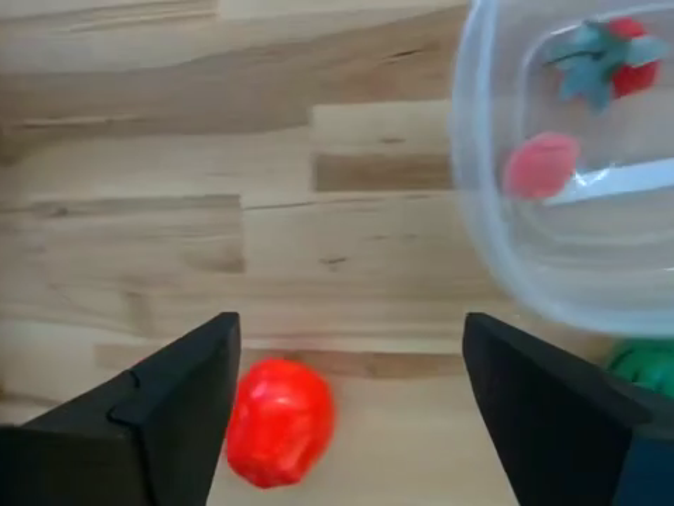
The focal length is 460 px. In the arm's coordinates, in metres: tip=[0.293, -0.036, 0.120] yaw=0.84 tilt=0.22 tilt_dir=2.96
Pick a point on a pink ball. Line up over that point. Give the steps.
Pink ball: at (542, 166)
Spot straight below the gripper: (371, 251)
Gap right in the picture ≈ 0.082 m
Gap up in the picture ≈ 0.044 m
Picture right, in the arm's axes = (cos(yaw), sin(yaw)) = (cos(0.84), sin(0.84)) = (0.667, 0.745)
Picture up, in the arm's axes = (-sin(yaw), cos(yaw)) = (-0.745, 0.667)
Move = gap right · picture right + gap up · picture up = 0.082 · (0.667, 0.745) + 0.044 · (-0.745, 0.667) = (0.022, 0.090) m
Goal = tip + move = (0.293, -0.036) + (0.022, 0.090) = (0.315, 0.054) m
Length of the move = √(0.022² + 0.090²) = 0.093 m
Lined up before the move (within 0.02 m)? 0.093 ≥ 0.02, so no
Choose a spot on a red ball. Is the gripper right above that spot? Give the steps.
Red ball: at (280, 420)
Spot straight below the gripper: (371, 251)
Gap right in the picture ≈ -0.044 m
Gap up in the picture ≈ -0.081 m
Picture right, in the arm's axes = (cos(yaw), sin(yaw)) = (cos(0.84), sin(0.84)) = (0.667, 0.745)
Picture up, in the arm's axes = (-sin(yaw), cos(yaw)) = (-0.745, 0.667)
Move = gap right · picture right + gap up · picture up = -0.044 · (0.667, 0.745) + (-0.081) · (-0.745, 0.667) = (0.031, -0.087) m
Goal = tip + move = (0.293, -0.036) + (0.031, -0.087) = (0.324, -0.123) m
Length of the move = √(0.031² + (-0.087)²) = 0.092 m
Lined up (within 0.02 m)? 0.092 ≥ 0.02, so no
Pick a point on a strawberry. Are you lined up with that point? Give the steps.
Strawberry: at (605, 63)
Spot straight below the gripper: (371, 251)
Gap right in the picture ≈ 0.105 m
Gap up in the picture ≈ 0.088 m
Picture right, in the arm's axes = (cos(yaw), sin(yaw)) = (cos(0.84), sin(0.84)) = (0.667, 0.745)
Picture up, in the arm's axes = (-sin(yaw), cos(yaw)) = (-0.745, 0.667)
Move = gap right · picture right + gap up · picture up = 0.105 · (0.667, 0.745) + 0.088 · (-0.745, 0.667) = (0.004, 0.137) m
Goal = tip + move = (0.293, -0.036) + (0.004, 0.137) = (0.297, 0.101) m
Length of the move = √(0.004² + 0.137²) = 0.137 m
Lined up (within 0.02 m)? 0.137 ≥ 0.02, so no
